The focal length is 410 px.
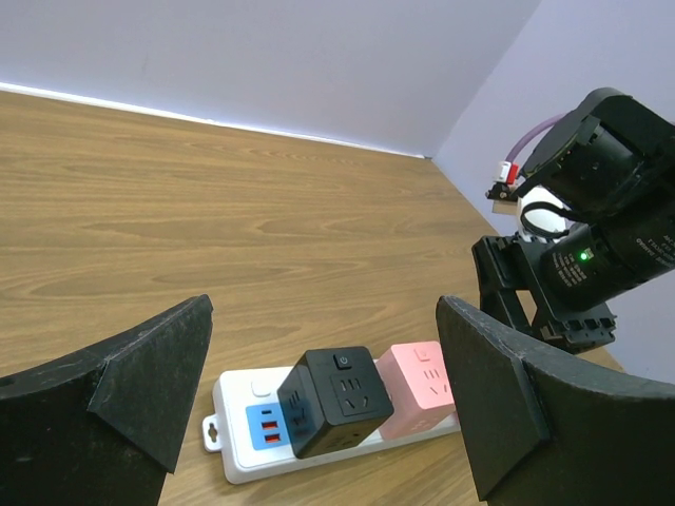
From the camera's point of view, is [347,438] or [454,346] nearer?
[454,346]

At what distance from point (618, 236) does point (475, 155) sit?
705 millimetres

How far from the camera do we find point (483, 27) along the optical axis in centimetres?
78.5

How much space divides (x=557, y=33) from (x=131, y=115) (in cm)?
77.2

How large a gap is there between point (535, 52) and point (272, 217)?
65.3 cm

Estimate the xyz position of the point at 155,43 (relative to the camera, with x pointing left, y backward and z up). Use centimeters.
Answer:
(24.7, -54.5, 28.7)

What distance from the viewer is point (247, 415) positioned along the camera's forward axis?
0.310 meters

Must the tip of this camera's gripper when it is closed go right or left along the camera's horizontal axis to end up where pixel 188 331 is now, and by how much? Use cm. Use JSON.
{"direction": "left", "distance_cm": 4.2}

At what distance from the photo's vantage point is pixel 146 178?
0.488m

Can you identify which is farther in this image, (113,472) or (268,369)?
(268,369)

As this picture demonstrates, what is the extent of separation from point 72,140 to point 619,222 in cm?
55.2

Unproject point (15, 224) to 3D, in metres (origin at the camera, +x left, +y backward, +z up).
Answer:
(0.293, -0.368, 0.032)

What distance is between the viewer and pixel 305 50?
65.3cm

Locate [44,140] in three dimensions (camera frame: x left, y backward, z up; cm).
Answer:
(33.1, -45.7, 13.3)

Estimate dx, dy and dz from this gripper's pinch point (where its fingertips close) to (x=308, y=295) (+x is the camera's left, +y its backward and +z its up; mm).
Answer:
(31, -327, -26)

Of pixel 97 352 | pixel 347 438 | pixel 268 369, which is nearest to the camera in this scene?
pixel 97 352

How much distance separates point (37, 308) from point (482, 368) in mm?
354

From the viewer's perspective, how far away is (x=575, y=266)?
29.7 cm

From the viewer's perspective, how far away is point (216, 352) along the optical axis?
371mm

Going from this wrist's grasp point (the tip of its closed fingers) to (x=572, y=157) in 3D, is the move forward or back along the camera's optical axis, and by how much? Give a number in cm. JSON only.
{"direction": "forward", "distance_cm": 10.3}

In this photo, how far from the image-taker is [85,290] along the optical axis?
35.5cm

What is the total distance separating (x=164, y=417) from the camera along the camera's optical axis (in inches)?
4.36

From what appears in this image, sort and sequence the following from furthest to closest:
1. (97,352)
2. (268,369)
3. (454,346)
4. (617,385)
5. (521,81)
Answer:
(521,81) > (268,369) > (454,346) > (97,352) > (617,385)

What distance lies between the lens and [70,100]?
0.532 m

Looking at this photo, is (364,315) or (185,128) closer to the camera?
(364,315)

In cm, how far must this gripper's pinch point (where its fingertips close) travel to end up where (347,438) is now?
19.2

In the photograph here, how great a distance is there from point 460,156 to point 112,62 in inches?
28.32
